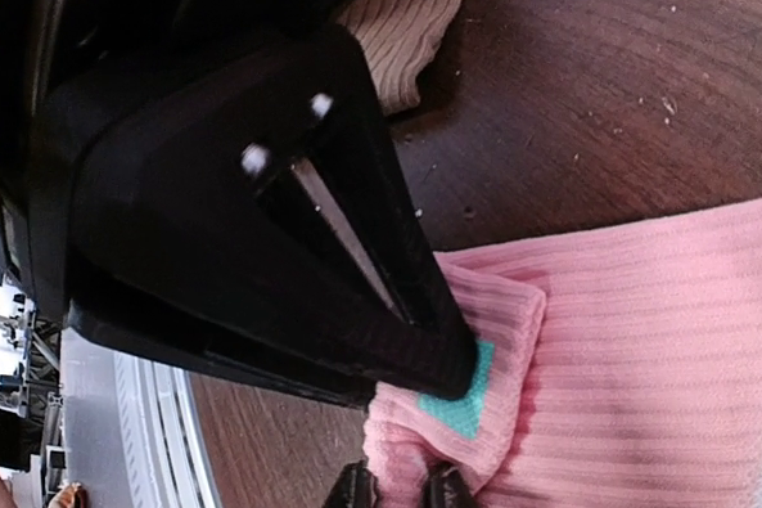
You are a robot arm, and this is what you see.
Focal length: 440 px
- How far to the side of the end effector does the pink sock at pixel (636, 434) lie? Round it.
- right by 5 centimetres
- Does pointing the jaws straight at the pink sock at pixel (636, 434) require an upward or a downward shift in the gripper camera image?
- up
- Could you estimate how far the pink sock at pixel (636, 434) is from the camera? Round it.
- 7 centimetres
